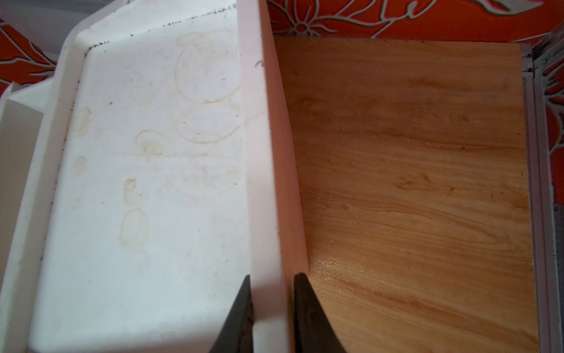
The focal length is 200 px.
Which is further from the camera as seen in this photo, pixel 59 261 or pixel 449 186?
pixel 449 186

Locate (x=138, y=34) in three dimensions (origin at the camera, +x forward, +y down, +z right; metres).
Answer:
(0.179, -0.117, -0.126)

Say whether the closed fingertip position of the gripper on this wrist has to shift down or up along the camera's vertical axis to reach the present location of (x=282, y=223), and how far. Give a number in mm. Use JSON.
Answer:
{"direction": "up", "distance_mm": 31}

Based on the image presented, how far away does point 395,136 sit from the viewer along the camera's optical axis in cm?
35.8

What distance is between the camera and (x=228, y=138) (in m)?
0.134

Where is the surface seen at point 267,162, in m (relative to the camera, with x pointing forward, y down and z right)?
(0.089, -0.004, -0.004)

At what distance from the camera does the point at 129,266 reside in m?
0.124

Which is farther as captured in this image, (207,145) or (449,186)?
(449,186)

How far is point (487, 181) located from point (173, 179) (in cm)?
44.7

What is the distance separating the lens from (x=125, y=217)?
0.133 metres

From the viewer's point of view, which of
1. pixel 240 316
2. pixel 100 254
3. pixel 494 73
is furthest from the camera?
pixel 494 73

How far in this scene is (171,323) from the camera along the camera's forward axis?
4.33 inches

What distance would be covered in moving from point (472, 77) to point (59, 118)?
0.584 m

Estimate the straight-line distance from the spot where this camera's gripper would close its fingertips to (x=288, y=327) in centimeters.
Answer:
2.3

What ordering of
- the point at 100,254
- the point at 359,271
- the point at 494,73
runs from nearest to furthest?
the point at 100,254, the point at 359,271, the point at 494,73

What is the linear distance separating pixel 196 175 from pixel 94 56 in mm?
165

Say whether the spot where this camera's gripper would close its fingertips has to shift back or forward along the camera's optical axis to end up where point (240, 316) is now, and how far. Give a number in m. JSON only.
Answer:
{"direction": "back", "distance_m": 0.027}

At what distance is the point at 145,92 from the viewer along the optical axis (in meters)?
0.159

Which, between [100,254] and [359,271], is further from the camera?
[359,271]

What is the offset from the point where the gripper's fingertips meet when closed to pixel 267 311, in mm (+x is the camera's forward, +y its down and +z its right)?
(-20, -2, -4)

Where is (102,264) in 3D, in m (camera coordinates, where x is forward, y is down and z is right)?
(0.128, 0.056, -0.113)

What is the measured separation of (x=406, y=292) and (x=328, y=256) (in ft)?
0.392

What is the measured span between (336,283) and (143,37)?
37.8 centimetres

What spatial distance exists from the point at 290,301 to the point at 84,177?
0.172 meters

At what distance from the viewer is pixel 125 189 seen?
0.457 ft

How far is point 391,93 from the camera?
37.8 cm

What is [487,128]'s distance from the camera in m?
0.334
